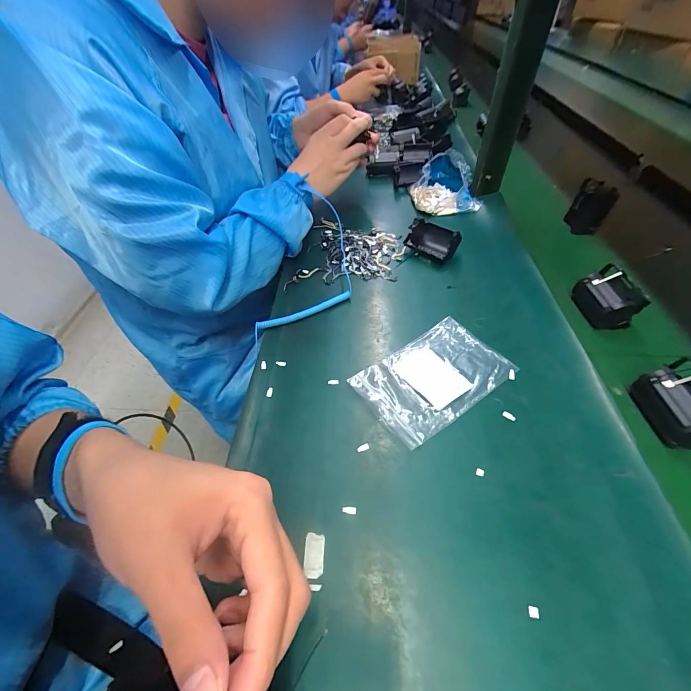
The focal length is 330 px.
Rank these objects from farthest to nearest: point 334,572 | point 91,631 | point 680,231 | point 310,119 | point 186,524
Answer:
point 680,231 → point 310,119 → point 91,631 → point 334,572 → point 186,524

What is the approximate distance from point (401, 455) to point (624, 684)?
18.6cm

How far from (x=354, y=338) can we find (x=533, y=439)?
0.693 feet

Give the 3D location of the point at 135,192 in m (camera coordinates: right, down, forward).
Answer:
(-0.211, -0.153, 0.329)

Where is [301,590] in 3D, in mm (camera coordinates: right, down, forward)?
(-22, 121, 162)

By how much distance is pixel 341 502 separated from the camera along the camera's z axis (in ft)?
0.898

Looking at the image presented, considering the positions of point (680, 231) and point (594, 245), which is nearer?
point (594, 245)

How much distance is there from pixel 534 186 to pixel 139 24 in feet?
2.067

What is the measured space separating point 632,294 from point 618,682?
0.345m

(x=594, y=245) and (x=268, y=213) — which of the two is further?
(x=594, y=245)

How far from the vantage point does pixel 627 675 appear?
20.0cm

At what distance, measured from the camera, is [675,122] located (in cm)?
120.7

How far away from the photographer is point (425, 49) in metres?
1.793

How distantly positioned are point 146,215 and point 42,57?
133mm

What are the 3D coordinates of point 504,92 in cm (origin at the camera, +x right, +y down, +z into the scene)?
(22.9, -36.7, 47.5)

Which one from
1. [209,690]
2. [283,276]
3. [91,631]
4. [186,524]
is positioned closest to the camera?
[209,690]

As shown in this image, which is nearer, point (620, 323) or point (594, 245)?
point (620, 323)

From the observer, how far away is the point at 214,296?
419 mm

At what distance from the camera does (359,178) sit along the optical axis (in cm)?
71.7

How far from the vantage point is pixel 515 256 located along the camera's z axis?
485 mm

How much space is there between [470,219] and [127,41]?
0.501 metres

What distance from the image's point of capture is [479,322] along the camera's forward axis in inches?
15.73

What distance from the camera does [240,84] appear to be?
0.496 m
